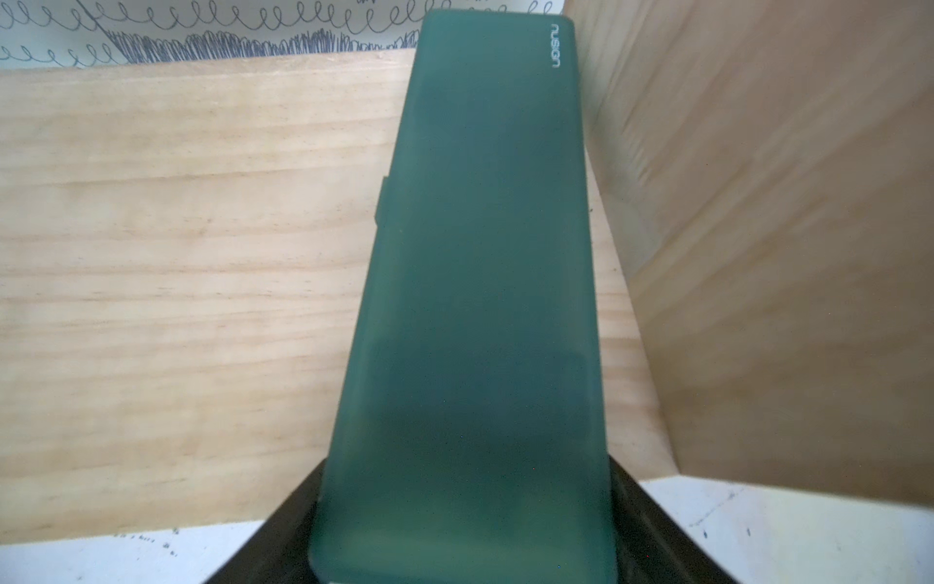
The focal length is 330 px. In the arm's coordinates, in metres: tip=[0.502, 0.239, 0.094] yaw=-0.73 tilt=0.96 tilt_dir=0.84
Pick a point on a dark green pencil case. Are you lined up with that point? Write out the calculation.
Dark green pencil case: pixel (480, 253)
Going straight down, the gripper lands at: (463, 472)
Offset right in the image ≈ 0.004 m
Offset up in the image ≈ 0.052 m
Image right, in the arm's axes = (cos(yaw), sin(yaw)) = (cos(-0.73), sin(-0.73)) = (0.745, -0.667)
Image up, in the arm's axes = (-sin(yaw), cos(yaw)) = (0.667, 0.745)
Move = offset right · image right + offset up · image up = 0.004 · (0.745, -0.667) + 0.052 · (0.667, 0.745) = (0.038, 0.036) m
New position = tip + move = (0.502, 0.239) + (0.038, 0.036) = (0.540, 0.275) m
Length of the move = √(0.038² + 0.036²) = 0.052 m
Lined up (within 0.02 m)? 0.052 ≥ 0.02, so no
